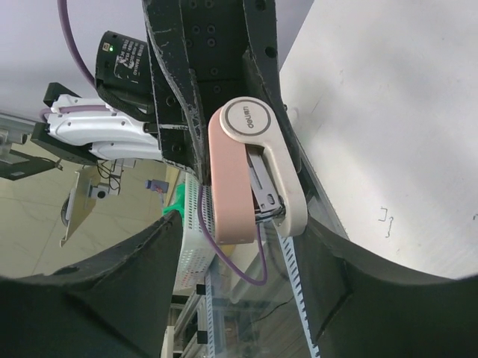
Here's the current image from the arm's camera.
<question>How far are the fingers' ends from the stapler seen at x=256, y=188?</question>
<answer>3.4 centimetres</answer>
